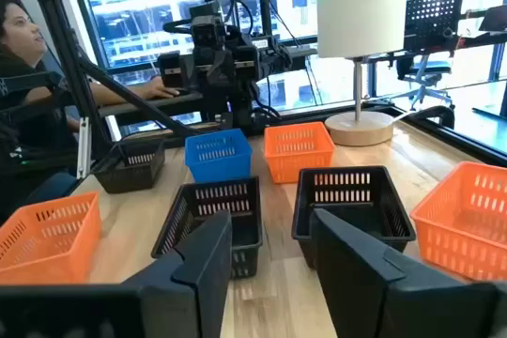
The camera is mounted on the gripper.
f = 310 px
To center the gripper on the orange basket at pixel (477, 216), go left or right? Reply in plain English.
To line up with the orange basket at pixel (477, 216), the gripper must shift right.
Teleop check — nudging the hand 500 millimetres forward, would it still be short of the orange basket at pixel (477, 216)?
No.
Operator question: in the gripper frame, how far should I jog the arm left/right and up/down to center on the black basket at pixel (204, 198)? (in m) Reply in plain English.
The in-plane displacement from the gripper axis to the black basket at pixel (204, 198) amounts to 0.071 metres to the left and 0.137 metres down.
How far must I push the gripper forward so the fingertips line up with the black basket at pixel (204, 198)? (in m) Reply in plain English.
In the gripper's forward direction, the gap from the tips to the black basket at pixel (204, 198) measures 0.303 metres.
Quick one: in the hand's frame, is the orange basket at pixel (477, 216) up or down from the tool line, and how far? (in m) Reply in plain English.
The up/down move of the end effector in its own frame that lines it up with the orange basket at pixel (477, 216) is 0.127 metres down.
